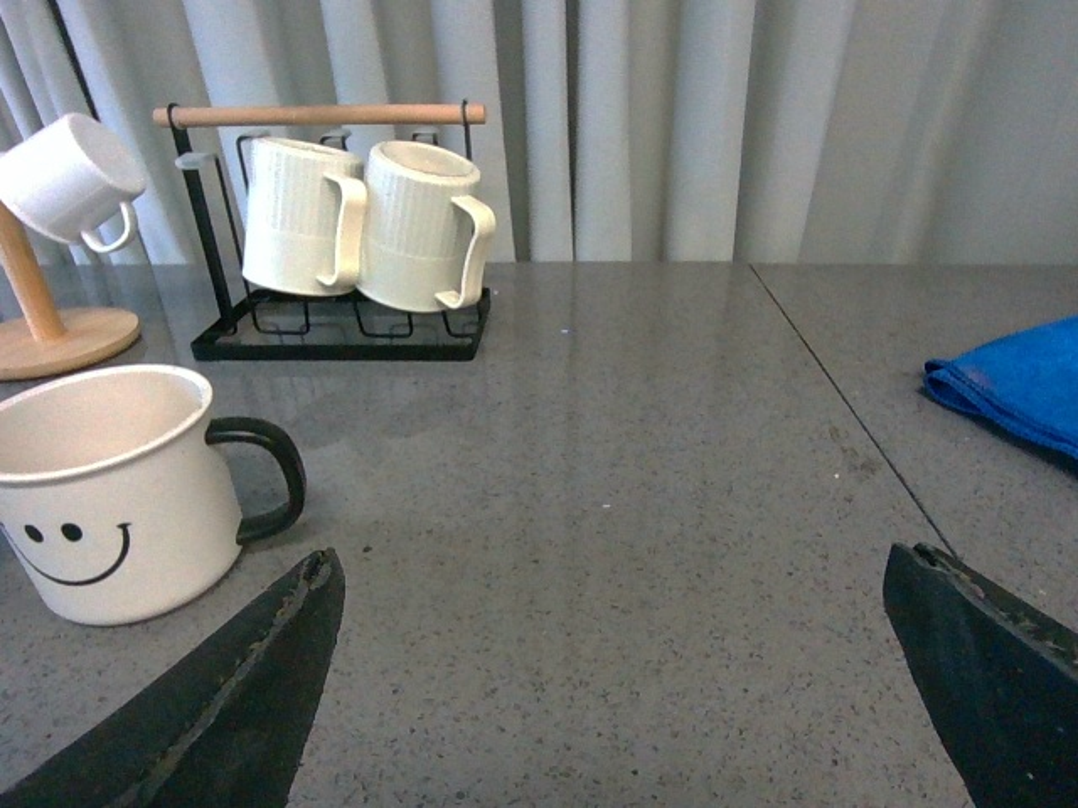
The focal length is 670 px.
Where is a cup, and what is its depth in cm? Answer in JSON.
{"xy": [122, 520], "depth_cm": 26.4}
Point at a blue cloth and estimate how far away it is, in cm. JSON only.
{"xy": [1016, 379], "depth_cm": 42.4}
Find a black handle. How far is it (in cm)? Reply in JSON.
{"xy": [226, 430], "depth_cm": 29.1}
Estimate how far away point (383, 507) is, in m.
0.361
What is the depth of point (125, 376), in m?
0.316
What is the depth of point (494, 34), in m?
0.637
